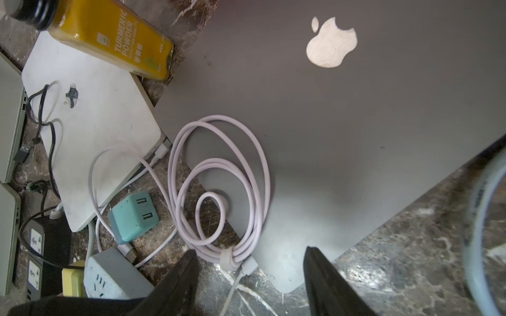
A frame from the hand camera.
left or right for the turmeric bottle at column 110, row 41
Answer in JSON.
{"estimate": "left"}
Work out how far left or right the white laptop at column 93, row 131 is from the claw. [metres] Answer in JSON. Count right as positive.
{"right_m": -0.213}
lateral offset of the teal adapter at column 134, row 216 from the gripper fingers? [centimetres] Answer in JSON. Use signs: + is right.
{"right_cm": -12.9}
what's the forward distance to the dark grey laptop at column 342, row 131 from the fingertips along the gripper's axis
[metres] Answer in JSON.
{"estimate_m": 0.057}
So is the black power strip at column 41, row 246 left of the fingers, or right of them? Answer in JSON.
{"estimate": "left"}
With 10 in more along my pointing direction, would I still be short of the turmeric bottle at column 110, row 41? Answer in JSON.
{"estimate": false}
